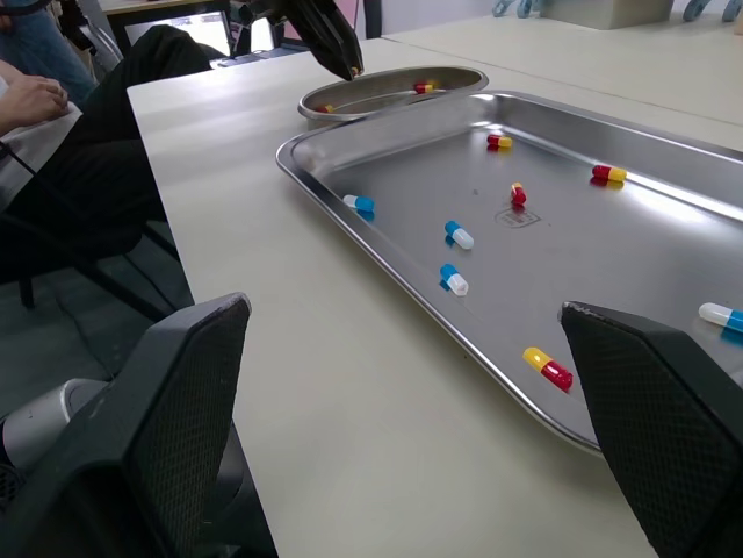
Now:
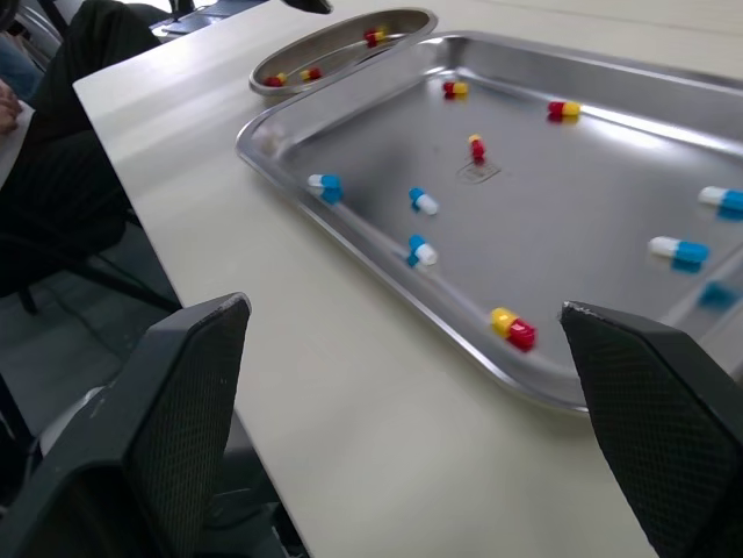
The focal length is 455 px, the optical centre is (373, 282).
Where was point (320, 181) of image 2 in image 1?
[355, 203]
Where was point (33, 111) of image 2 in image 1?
[80, 113]
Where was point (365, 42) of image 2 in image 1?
[413, 92]
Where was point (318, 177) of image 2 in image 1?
[353, 198]
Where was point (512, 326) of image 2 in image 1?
[546, 367]
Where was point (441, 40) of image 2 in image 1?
[492, 97]
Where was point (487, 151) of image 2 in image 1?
[526, 200]
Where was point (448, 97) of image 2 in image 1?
[492, 148]
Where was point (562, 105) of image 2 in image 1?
[608, 170]
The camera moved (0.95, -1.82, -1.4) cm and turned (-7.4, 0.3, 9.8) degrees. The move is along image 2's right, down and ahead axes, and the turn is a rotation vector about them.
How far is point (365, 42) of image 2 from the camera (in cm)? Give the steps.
Match in image 1: (413, 92)
Lens distortion: small
Without the rotation = (413, 92) rotated by (7.4, -0.3, -9.8) degrees = (373, 15)
Disparity in y = 15 - 42 = -27 px
Pixels from centre = 15 - 282 = -267 px
Depth = (focal length · move down - pixels from centre · move ahead) / disparity = (455 · (-1.82) - (-267) · (-1.4)) / (-27) = (-828.1 - 373.8) / (-27) = -1201.9 / (-27) = 44.5 cm
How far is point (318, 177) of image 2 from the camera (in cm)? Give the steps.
Match in image 1: (353, 198)
Lens distortion: small
Without the rotation = (353, 198) rotated by (7.4, -0.3, -9.8) degrees = (330, 141)
Disparity in y = 141 - 177 = -36 px
Pixels from centre = 141 - 282 = -141 px
Depth = (focal length · move down - pixels from centre · move ahead) / disparity = (455 · (-1.82) - (-141) · (-1.4)) / (-36) = (-828.1 - 197.4) / (-36) = -1025.5 / (-36) = 28.5 cm
